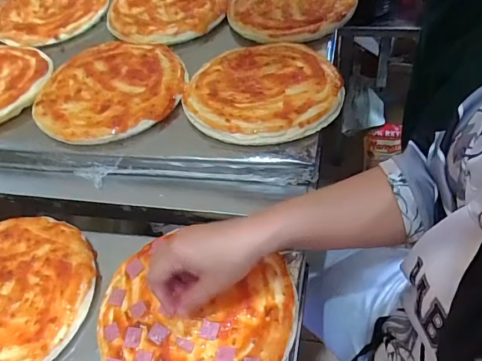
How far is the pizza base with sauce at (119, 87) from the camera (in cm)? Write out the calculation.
Endpoints: (33, 121), (183, 65)
Physical size ≈ 21.3 cm
Size in pixels = sqrt((183 - 33)^2 + (121 - 65)^2) = 160 px
Focal length ≈ 410 px
Depth = focal length * physical size / size in pixels = 410 * 21.3 / 160 = 54.6 cm
